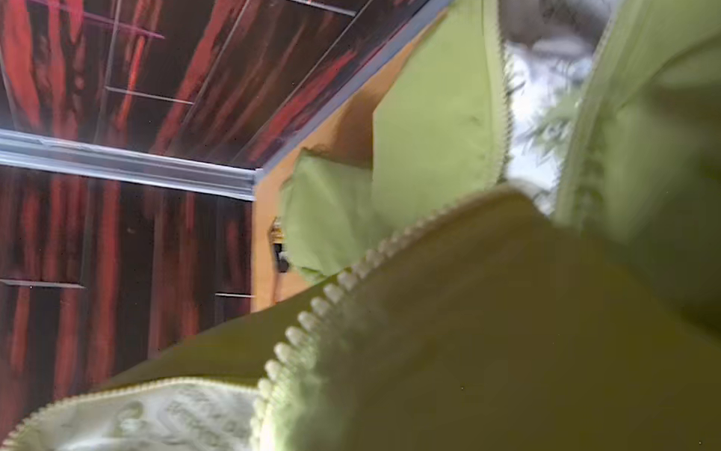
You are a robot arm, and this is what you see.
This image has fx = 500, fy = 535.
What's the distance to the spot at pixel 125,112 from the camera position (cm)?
about 65.8 centimeters
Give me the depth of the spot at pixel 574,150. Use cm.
about 29.0 centimeters
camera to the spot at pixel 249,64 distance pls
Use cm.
about 57.8 centimeters
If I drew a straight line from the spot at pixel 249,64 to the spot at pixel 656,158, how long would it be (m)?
about 0.443 meters
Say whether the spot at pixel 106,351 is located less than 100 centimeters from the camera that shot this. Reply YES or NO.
YES
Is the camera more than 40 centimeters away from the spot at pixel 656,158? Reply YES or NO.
NO
